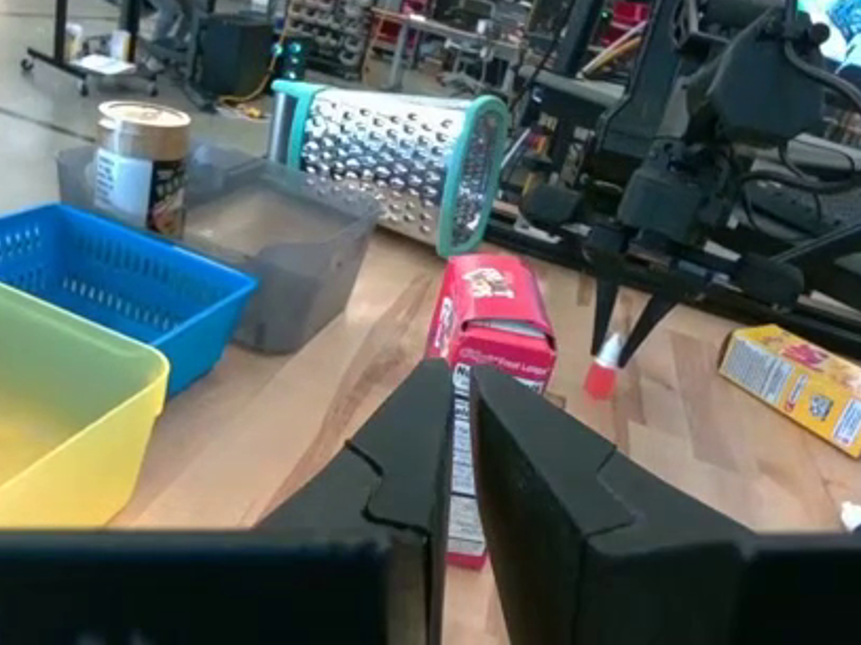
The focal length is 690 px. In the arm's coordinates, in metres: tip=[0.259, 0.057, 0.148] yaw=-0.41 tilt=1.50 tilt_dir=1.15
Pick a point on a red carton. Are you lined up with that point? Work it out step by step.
Red carton: pixel (489, 324)
Spot straight below the gripper: below the picture
Offset right in the picture: about 0.041 m
Offset up in the picture: about 0.155 m
Picture right, in the arm's axes = (cos(yaw), sin(yaw)) = (cos(-0.41), sin(-0.41)) = (0.917, -0.399)
Picture up, in the arm's axes = (-sin(yaw), cos(yaw)) = (0.399, 0.917)
Move = offset right * picture right + offset up * picture up = 0.041 * (0.917, -0.399) + 0.155 * (0.399, 0.917) = (0.099, 0.126) m
Goal = tip + move = (0.259, 0.057) + (0.099, 0.126) = (0.358, 0.183) m
Distance to move = sqrt(0.099^2 + 0.126^2) = 0.160 m
Lined up (within 0.02 m)? 0.160 >= 0.02, so no
